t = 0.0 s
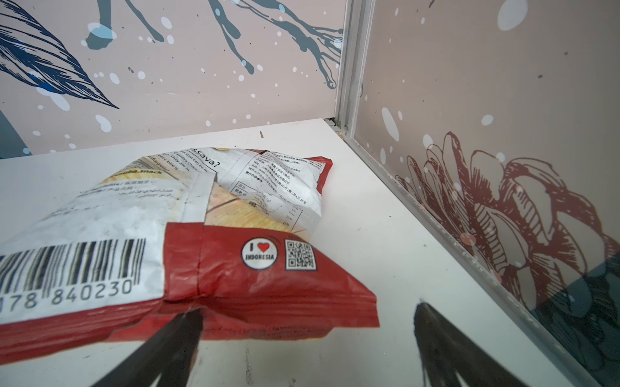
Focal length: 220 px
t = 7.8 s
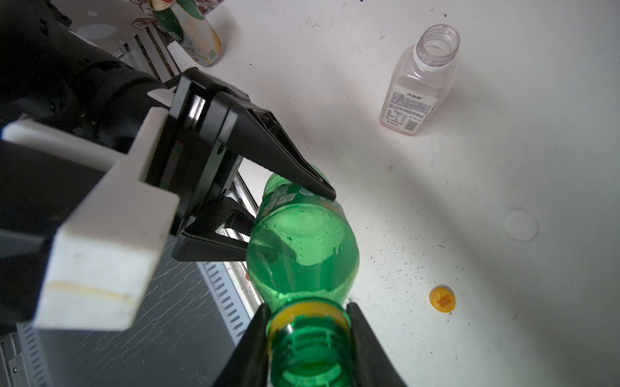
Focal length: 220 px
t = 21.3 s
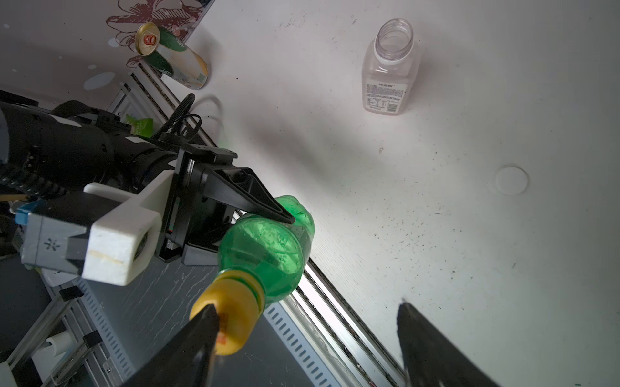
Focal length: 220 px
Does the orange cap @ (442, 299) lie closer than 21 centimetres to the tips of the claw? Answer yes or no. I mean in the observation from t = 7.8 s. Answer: No
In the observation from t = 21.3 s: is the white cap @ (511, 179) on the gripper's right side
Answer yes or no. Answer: Yes
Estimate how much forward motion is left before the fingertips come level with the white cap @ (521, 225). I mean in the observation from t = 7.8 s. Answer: 19.5 centimetres
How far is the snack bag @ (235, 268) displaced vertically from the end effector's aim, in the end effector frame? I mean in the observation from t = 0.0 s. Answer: Up by 0.6 centimetres
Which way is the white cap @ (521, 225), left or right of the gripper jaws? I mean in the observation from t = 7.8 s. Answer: Right
